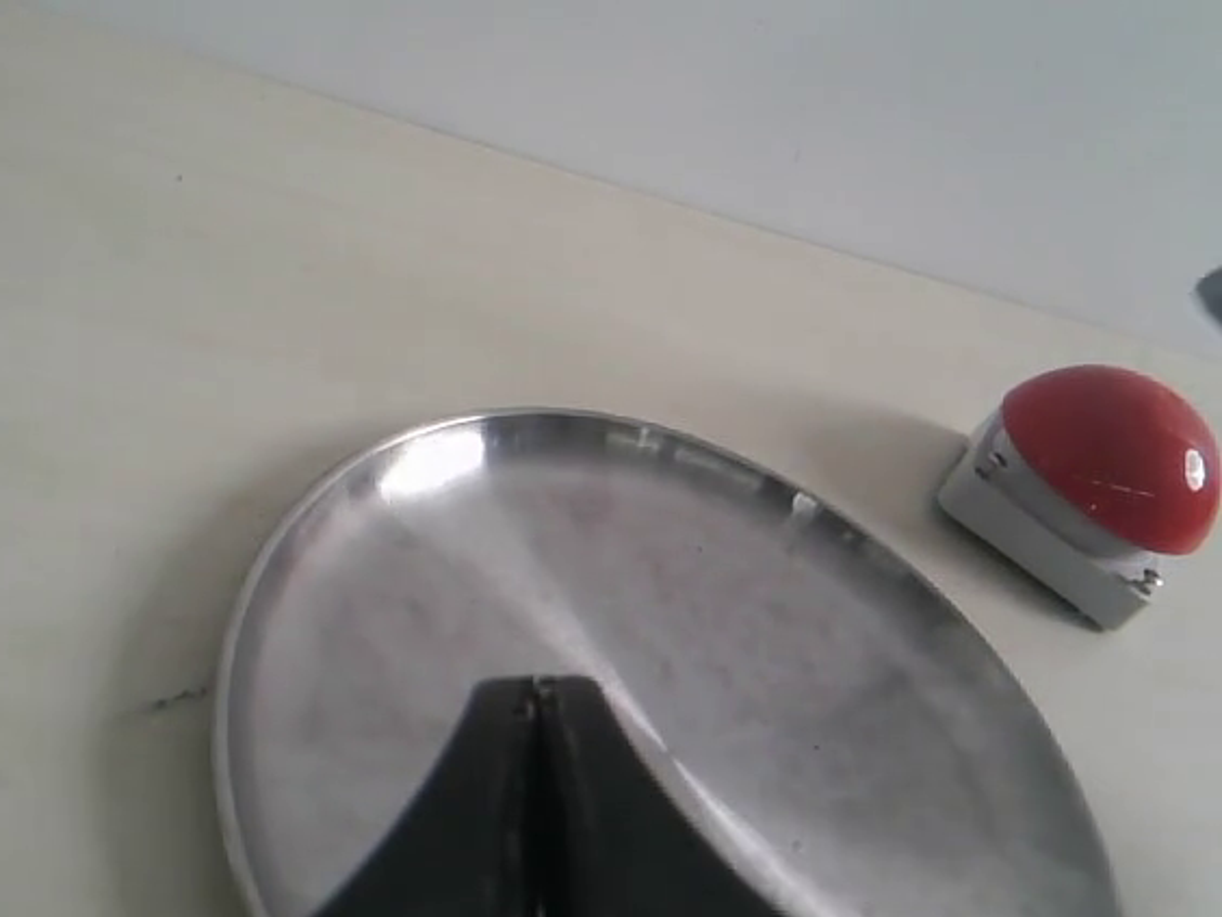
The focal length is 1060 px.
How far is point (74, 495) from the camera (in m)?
0.30
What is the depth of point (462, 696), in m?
0.30
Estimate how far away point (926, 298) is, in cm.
59.7
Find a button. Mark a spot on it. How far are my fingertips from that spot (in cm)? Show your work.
Where the fingertips would meet: at (539, 756), depth ≈ 12.0 cm
Button: at (1114, 456), depth ≈ 38.9 cm
Forward = object depth − fingertip depth = 38.9 − 12.0 = 26.9 cm
Right of the fingertips ≈ 21.1 cm
Down from the fingertips ≈ -3.8 cm
Distance = √(forward² + right² + down²) = √(26.9² + 21.1² + (-3.8)²) = 34.4 cm
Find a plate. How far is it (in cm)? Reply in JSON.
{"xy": [746, 629], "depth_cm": 35.2}
